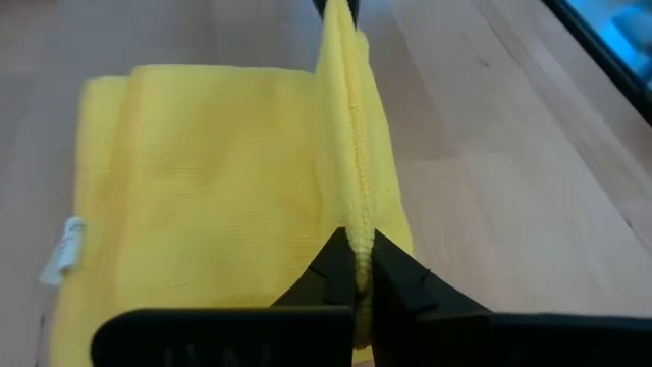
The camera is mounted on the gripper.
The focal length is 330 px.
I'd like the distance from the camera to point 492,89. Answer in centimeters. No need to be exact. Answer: 25 centimeters.
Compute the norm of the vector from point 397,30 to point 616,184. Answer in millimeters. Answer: 190 millimeters.
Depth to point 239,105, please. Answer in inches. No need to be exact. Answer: 7 inches.
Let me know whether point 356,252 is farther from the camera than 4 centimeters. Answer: Yep.
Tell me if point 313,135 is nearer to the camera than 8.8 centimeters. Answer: Nope.
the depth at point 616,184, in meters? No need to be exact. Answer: 0.22 meters.
